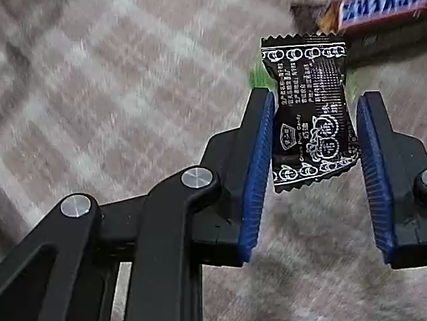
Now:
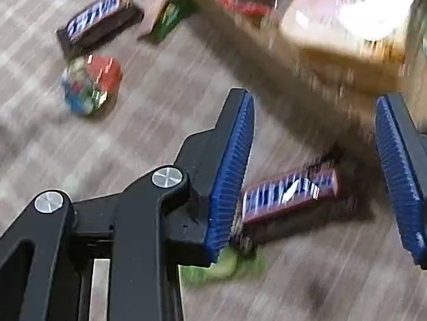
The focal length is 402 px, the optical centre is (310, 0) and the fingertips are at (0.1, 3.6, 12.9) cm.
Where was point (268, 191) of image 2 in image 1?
[368, 1]
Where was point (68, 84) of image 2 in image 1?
out of view
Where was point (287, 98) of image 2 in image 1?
out of view
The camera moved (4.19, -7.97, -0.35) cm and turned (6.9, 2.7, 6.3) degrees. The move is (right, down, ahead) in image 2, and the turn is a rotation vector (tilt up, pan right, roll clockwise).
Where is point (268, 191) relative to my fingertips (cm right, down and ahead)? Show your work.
Match in image 1: (368, 1)
Lens distortion: too large to triangulate
Depth by eye ≈ 19.3 cm
Right of the camera ≈ -2.2 cm
Down from the camera ≈ 10.0 cm
From the fingertips = (right, down, depth) − fingertips = (-2.2, 10.0, 19.3) − (0.1, 3.6, 12.9) = (-2.3, 6.4, 6.4) cm
Is that point where the fingertips would close? no
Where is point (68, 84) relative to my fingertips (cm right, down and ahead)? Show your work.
Match in image 1: out of view, so can't triangulate
Depth by eye ≈ 24.3 cm
Right of the camera ≈ -17.1 cm
Down from the camera ≈ 5.9 cm
From the fingertips = (right, down, depth) − fingertips = (-17.1, 5.9, 24.3) − (0.1, 3.6, 12.9) = (-17.2, 2.3, 11.4) cm
Is that point where the fingertips would close? no
